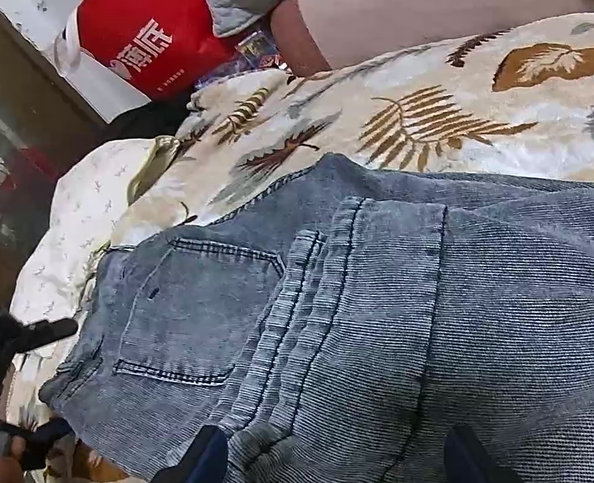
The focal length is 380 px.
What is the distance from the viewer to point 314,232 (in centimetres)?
23.6

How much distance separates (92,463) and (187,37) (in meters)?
0.732

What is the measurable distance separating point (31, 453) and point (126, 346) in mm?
165

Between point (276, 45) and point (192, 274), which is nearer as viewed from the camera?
point (192, 274)

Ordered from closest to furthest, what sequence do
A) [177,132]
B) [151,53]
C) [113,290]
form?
[113,290] < [151,53] < [177,132]

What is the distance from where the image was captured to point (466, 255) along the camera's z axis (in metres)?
0.167

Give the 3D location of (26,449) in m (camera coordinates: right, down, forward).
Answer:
(-0.252, 0.164, 0.237)

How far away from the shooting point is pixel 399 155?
0.970 feet

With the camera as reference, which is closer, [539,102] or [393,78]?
[539,102]

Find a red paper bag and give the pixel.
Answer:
(141,20)

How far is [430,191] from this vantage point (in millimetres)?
213

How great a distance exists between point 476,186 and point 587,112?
0.471 feet

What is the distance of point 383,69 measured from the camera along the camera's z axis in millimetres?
467

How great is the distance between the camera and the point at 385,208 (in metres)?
0.210

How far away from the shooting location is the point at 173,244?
0.991ft

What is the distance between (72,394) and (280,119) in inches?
16.07

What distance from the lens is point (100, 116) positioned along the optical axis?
1.231 metres

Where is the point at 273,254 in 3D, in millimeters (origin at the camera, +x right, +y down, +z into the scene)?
(-17, 9, 267)
